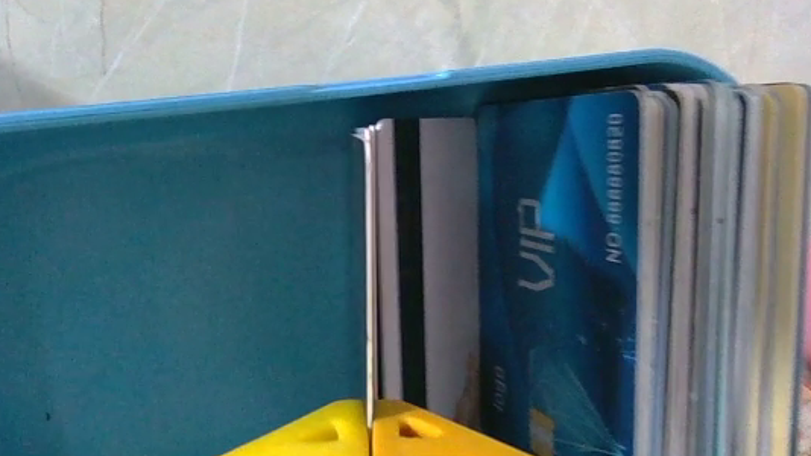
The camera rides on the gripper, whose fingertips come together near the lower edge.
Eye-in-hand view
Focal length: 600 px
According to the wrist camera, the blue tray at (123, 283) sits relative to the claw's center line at 1 mm up.
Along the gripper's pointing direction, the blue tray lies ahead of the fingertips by 42 mm.
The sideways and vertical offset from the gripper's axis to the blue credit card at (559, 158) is 37 mm right and 30 mm up.
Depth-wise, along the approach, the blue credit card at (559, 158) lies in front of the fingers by 43 mm.
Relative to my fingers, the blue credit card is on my right.
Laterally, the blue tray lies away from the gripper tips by 54 mm left.
